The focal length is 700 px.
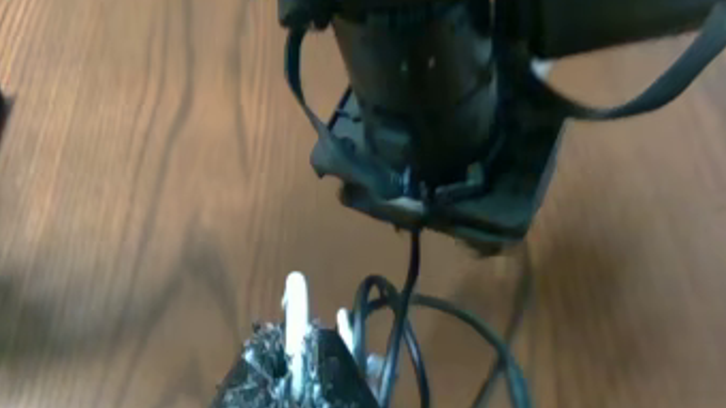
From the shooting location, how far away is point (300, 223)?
1.704 feet

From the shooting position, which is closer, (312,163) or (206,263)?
(312,163)

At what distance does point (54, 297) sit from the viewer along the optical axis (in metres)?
0.455

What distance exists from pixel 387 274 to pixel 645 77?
337 millimetres

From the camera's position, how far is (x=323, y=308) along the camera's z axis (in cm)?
48.2

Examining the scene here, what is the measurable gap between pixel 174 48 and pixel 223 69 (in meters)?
0.052

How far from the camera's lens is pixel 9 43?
0.583 metres

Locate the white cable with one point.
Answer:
(291, 302)

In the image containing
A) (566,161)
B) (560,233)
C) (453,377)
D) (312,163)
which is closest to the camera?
(312,163)

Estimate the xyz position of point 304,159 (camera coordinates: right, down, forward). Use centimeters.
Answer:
(-4.8, -3.6, 55.3)

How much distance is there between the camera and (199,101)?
22.65 inches

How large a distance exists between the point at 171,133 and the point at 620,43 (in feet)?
1.312

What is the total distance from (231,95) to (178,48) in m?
0.077

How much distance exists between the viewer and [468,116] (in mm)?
265

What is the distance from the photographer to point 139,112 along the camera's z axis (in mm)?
558

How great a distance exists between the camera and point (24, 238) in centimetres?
47.6

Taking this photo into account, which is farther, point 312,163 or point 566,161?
point 566,161

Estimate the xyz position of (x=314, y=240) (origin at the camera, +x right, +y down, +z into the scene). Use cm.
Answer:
(-3.7, 2.6, 51.3)
